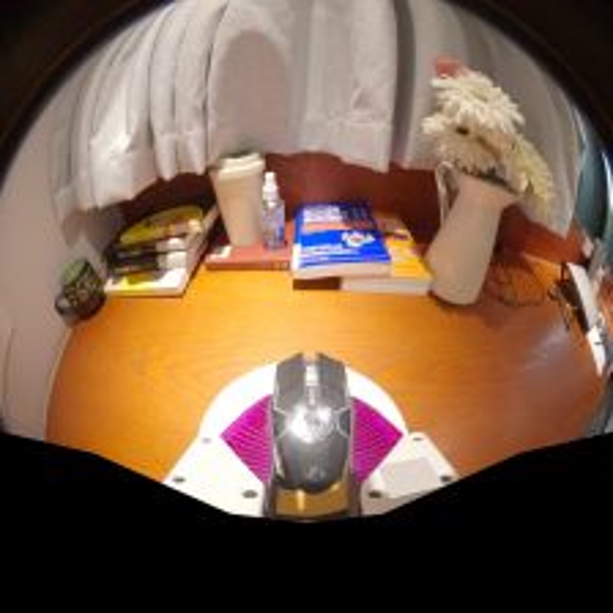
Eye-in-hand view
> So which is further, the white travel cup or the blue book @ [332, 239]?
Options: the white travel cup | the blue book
the blue book
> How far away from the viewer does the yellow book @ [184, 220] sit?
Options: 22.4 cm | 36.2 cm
36.2 cm
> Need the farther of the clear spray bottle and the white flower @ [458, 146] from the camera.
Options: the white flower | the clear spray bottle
the clear spray bottle
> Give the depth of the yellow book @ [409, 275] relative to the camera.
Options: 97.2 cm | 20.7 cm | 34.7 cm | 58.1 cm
34.7 cm
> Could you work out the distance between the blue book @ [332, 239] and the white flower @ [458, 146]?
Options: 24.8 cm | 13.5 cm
24.8 cm
